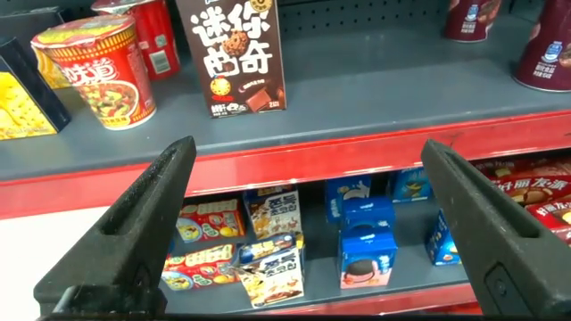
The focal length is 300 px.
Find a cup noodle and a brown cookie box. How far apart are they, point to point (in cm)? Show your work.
Cup noodle: at (98, 71), depth ≈ 29.3 cm
Brown cookie box: at (234, 56), depth ≈ 29.8 cm
Difference across the image ≈ 13.5 cm
Depth difference = 29.8 − 29.3 = 0.5 cm
Straight-line distance = √(difference across the image² + depth difference²) = √(13.5² + 0.5²) = 13.5 cm
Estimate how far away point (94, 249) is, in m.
0.074
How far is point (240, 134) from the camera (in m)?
0.315
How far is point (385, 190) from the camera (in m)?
0.756
